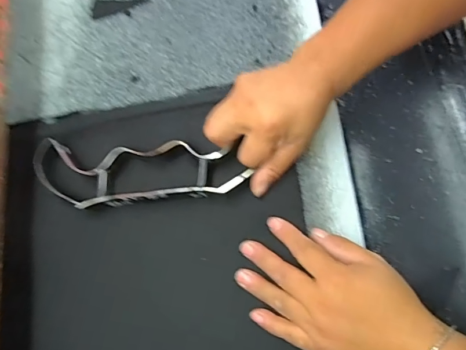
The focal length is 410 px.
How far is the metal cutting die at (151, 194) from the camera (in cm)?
40.7
